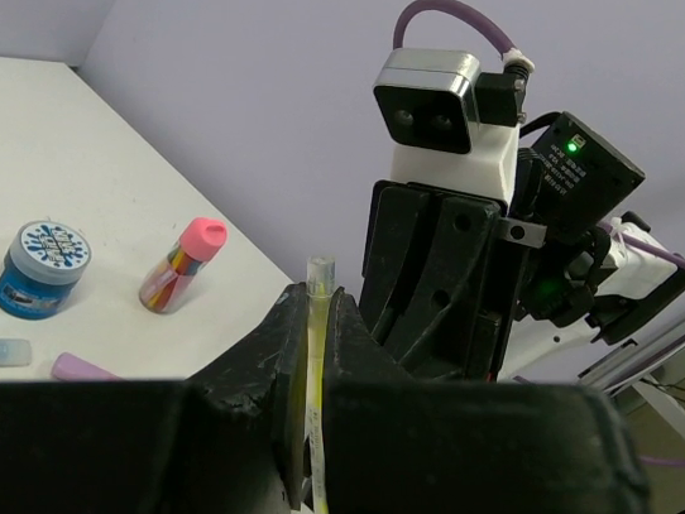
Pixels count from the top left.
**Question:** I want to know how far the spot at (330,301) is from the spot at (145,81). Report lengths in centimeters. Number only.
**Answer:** 84

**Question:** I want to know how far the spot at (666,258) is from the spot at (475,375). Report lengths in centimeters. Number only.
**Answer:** 34

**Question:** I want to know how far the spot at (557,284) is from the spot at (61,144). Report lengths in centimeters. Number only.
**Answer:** 65

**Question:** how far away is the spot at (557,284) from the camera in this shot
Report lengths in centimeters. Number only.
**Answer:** 31

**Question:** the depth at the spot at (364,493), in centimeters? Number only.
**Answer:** 3

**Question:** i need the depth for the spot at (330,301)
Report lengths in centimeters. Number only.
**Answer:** 13

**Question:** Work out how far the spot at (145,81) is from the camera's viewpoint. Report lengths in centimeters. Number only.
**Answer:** 84

